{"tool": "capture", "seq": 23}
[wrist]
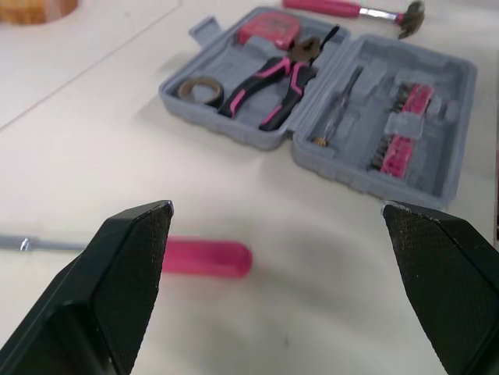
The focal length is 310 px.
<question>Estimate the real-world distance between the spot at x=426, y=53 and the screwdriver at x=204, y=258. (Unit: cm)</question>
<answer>30.6 cm.</answer>
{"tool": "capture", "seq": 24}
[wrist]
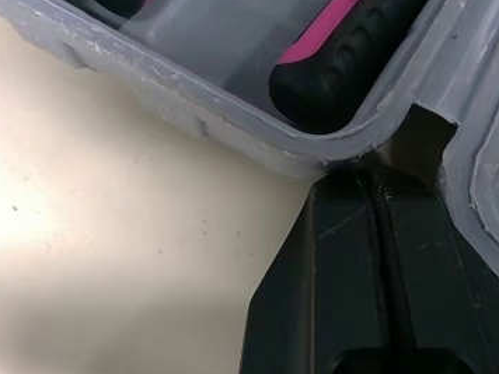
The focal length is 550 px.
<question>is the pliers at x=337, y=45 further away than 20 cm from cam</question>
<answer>No.</answer>
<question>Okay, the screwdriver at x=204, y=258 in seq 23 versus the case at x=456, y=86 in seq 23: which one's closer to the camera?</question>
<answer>The screwdriver.</answer>
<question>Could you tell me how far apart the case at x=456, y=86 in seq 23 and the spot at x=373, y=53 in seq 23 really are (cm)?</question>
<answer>8.7 cm.</answer>
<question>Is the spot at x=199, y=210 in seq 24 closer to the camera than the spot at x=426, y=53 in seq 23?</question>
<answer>Yes.</answer>
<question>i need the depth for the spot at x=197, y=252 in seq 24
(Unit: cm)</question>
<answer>10.0 cm.</answer>
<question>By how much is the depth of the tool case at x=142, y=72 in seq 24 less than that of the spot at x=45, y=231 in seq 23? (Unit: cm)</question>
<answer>11.6 cm.</answer>
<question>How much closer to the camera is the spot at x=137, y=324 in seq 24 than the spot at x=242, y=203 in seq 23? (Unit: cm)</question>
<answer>12.3 cm.</answer>
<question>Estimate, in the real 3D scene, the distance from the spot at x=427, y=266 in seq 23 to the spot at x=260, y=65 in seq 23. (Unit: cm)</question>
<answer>27.3 cm.</answer>
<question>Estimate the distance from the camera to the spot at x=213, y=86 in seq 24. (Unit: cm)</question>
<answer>8.7 cm.</answer>
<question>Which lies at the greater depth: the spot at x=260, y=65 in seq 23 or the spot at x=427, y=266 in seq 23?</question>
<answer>The spot at x=260, y=65 in seq 23.</answer>
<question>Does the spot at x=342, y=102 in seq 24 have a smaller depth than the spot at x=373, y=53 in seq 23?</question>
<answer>Yes.</answer>
